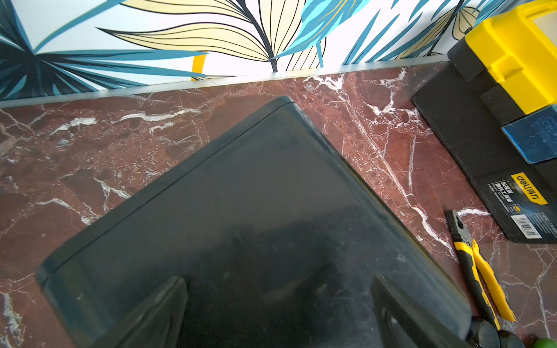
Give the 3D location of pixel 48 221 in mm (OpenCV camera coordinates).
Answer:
(-294, 59, 250)

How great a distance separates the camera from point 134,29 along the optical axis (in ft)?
0.881

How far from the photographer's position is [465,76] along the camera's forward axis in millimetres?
326

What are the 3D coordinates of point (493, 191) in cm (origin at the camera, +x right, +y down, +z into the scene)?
(40.1, 3.2, 36.2)

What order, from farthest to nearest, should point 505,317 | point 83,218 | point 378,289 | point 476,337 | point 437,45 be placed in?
point 437,45
point 505,317
point 476,337
point 83,218
point 378,289

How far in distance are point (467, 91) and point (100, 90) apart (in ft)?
2.049

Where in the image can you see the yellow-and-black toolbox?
(512, 44)

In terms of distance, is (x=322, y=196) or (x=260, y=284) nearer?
(x=260, y=284)

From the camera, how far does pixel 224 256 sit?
0.349 ft

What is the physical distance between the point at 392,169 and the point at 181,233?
0.381 meters

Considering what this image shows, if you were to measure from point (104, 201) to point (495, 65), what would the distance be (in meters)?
0.596

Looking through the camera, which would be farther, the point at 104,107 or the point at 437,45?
the point at 437,45

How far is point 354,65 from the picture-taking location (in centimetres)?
45.5

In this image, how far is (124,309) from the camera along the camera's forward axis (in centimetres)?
9.2

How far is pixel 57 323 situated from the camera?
0.728 ft

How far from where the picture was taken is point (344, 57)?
441 millimetres

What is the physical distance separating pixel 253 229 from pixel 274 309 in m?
0.040

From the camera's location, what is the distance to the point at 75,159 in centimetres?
27.7
